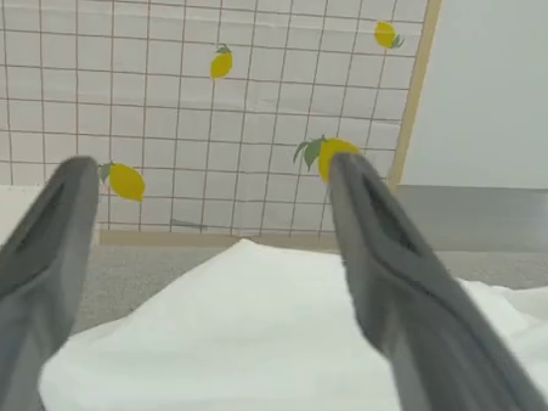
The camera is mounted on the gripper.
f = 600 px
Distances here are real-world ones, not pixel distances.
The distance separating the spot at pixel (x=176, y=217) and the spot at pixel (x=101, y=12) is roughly 13.6 inches.
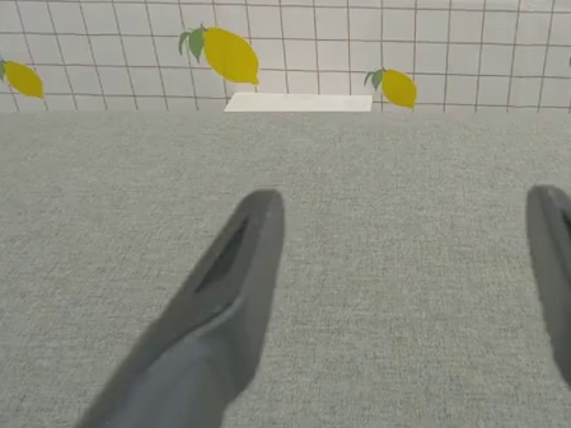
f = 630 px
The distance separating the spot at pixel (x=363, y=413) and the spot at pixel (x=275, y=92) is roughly 31.6 inches.
